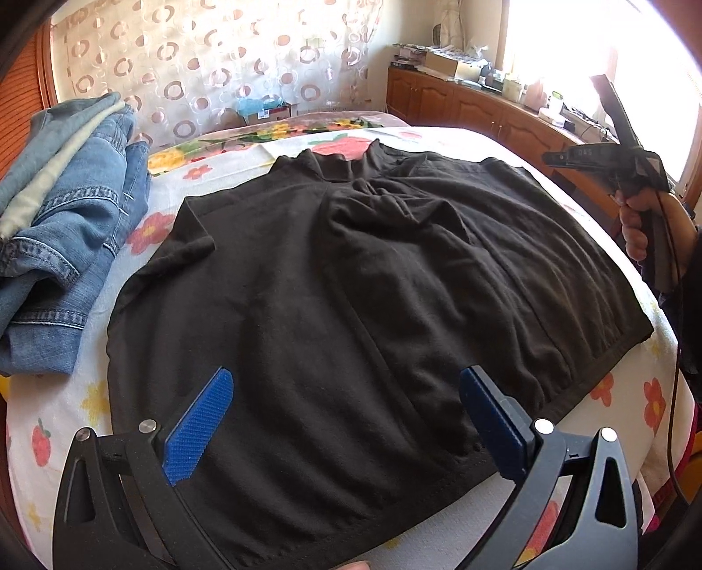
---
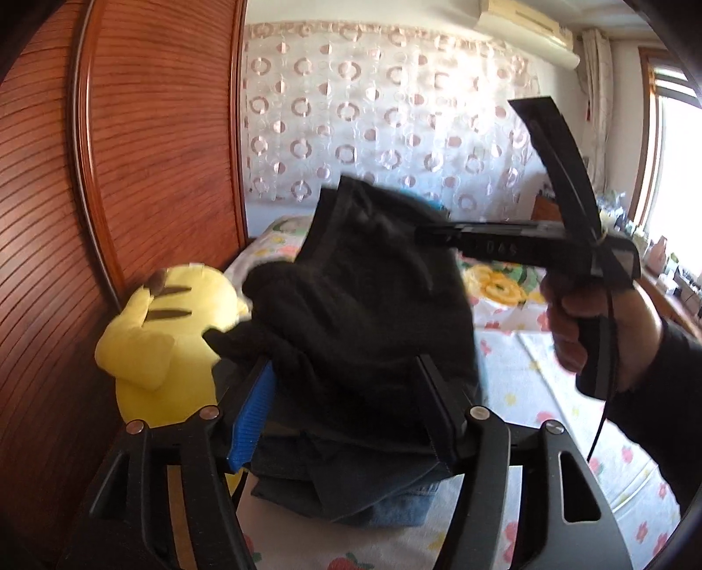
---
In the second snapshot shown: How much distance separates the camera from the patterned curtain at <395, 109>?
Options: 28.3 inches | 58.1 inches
58.1 inches
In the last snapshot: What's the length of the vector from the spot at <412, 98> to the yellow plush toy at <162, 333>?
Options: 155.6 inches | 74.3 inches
74.3 inches
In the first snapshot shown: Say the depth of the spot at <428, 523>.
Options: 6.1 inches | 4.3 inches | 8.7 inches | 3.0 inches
3.0 inches
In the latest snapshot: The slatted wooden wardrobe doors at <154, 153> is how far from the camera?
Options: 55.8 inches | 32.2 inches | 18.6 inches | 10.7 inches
18.6 inches
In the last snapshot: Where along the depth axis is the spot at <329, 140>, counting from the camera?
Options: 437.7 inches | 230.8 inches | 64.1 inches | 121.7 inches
64.1 inches
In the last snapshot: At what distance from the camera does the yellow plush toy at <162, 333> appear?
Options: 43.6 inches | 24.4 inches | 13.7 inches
13.7 inches
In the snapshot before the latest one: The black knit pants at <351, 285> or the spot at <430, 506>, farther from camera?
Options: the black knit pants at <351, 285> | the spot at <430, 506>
the black knit pants at <351, 285>
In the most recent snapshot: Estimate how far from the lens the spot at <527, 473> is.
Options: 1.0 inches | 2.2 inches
2.2 inches
